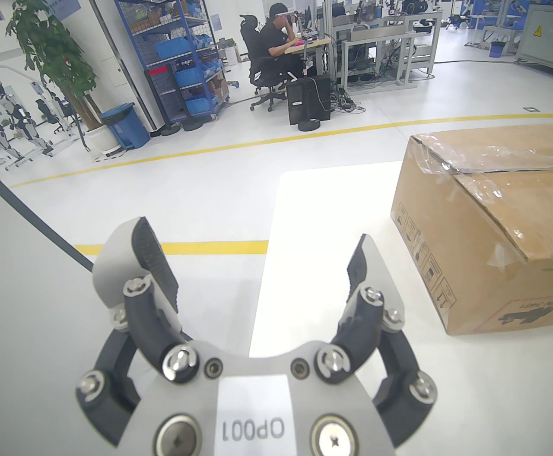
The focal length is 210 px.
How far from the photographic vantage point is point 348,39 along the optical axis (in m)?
2.738

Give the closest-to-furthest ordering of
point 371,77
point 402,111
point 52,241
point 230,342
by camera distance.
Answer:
point 52,241 < point 230,342 < point 402,111 < point 371,77

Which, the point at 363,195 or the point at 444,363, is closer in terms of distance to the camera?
the point at 444,363

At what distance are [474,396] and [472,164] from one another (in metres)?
0.262

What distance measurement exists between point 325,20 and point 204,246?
3.773 m

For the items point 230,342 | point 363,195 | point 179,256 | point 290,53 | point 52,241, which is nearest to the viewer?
point 52,241

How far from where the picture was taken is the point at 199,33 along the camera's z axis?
3460 mm

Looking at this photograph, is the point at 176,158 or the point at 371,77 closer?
the point at 176,158

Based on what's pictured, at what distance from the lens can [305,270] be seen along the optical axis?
14.31 inches

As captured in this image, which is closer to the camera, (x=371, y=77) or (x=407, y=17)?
(x=407, y=17)

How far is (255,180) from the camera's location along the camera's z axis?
69.88 inches

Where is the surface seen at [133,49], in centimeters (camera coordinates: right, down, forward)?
(-177.6, -239.6, 264.3)

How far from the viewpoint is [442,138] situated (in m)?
0.279

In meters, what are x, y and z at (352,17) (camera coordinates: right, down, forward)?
(1.324, -3.036, 2.800)

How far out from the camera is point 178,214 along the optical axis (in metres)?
1.630

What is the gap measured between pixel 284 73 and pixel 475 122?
7.435 feet

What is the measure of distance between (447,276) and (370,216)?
0.196 m

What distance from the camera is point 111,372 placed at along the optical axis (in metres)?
0.065

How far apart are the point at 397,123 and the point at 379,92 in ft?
3.584

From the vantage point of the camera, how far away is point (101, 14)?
7.134ft

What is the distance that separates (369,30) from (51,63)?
13.290ft

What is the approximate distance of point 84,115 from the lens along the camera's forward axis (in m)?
2.676

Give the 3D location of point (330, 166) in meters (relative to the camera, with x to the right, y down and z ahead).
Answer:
(0.562, -0.486, 1.709)
